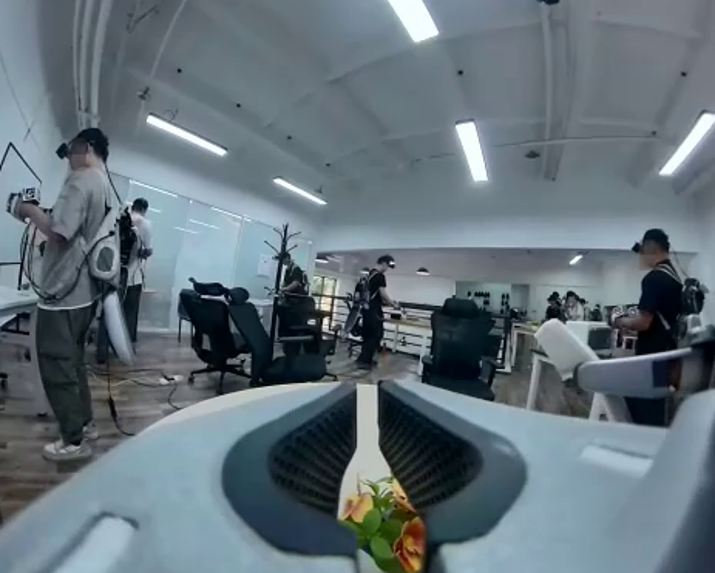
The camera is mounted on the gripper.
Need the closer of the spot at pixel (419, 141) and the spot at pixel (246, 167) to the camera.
spot at pixel (419, 141)

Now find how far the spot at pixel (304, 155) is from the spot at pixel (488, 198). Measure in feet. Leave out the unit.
11.7

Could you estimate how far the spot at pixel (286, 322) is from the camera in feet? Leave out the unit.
7.4

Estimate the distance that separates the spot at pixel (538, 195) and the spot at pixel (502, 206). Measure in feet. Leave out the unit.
2.2

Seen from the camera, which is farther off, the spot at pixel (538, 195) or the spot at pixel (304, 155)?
spot at pixel (304, 155)

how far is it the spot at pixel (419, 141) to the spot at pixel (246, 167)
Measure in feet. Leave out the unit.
11.1

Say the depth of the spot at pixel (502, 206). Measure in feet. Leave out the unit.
11.6

